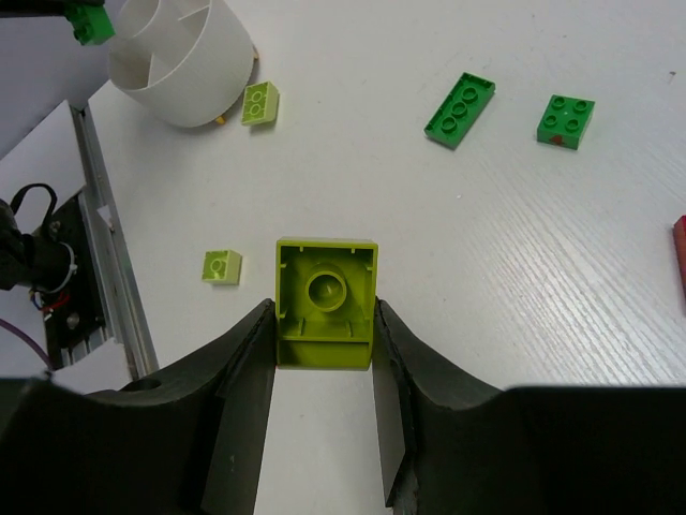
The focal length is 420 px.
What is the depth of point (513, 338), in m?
0.314
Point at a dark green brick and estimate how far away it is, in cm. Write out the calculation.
Position in the image: (473, 91)
Edges: (438, 141), (482, 79)
Size in pixels = √((482 − 438)² + (141 − 79)²) = 76 px
Physical size ≈ 6.7 cm
Depth = focal length × physical size ÷ size in pixels = 420 × 6.7 ÷ 76 = 37.0 cm
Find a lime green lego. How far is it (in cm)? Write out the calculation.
Position in the image: (325, 276)
Edges: (324, 368), (327, 240)
Size in pixels = √((327 − 324)² + (368 − 240)²) = 128 px
Physical size ≈ 4.3 cm
Depth = focal length × physical size ÷ size in pixels = 420 × 4.3 ÷ 128 = 14.1 cm
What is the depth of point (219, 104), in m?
0.471
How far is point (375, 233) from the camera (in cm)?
38.4
